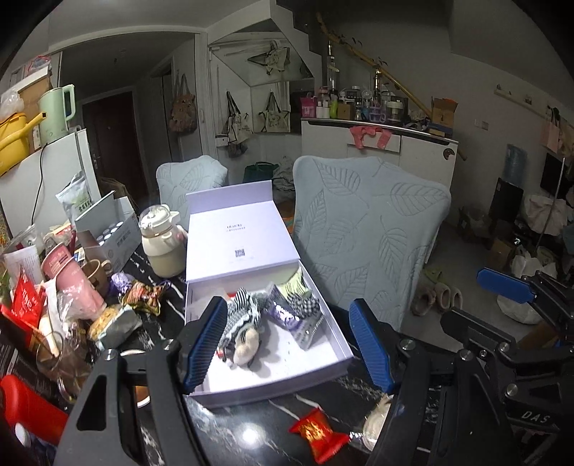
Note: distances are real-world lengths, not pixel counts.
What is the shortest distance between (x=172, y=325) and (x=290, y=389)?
0.249 meters

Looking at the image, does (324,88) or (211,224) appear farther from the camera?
(324,88)

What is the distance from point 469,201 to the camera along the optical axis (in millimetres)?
1805

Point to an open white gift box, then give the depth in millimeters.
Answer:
(337,333), 292 millimeters

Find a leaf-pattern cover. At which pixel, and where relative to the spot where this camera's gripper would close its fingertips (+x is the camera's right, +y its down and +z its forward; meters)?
(370,229), offset (0.222, -0.068, 0.424)

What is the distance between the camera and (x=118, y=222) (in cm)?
57.1

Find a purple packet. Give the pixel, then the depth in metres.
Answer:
(287, 317), 0.327 metres

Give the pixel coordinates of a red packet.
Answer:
(318,432)

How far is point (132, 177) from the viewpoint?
9.555 feet

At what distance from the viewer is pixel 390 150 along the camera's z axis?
1241 millimetres

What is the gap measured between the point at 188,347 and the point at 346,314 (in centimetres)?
35.6

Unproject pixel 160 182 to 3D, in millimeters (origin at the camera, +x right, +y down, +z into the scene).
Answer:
(-491, -234, 739)

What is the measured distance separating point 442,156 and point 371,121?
58.8 cm

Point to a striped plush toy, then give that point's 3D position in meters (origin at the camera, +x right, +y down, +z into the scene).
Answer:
(244, 319), at (-0.059, 0.108, 0.292)

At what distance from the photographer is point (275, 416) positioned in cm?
22.9

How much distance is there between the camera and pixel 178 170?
2.356 ft

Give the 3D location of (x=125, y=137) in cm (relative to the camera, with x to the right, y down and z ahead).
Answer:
(-261.4, -170.0, 256.3)

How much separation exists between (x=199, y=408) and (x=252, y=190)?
19.35 inches

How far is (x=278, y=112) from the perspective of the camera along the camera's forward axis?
222.6cm

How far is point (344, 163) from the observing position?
0.592m

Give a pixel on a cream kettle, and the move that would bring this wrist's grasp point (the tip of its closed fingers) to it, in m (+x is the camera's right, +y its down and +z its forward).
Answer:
(161, 244), offset (-0.263, -0.031, 0.284)

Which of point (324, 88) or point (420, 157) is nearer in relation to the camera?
point (420, 157)

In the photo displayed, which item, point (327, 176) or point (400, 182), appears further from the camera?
point (327, 176)
